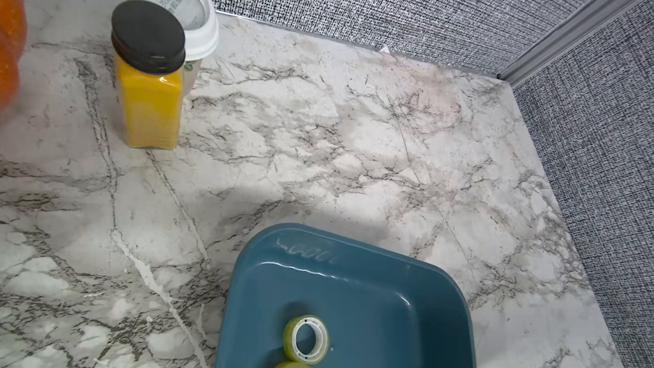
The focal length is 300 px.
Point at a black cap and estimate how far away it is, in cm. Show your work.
Location: (148, 36)
Endpoints: (148, 1), (148, 73)
Size in pixels = 73 − 1 = 72 px
True size ≈ 4.3 cm
Depth = focal length × true size ÷ size in pixels = 300 × 4.3 ÷ 72 = 17.9 cm
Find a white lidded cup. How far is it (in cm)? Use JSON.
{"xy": [185, 3], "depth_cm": 24.0}
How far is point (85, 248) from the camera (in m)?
0.225
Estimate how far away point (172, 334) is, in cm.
23.5
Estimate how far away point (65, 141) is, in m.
0.239
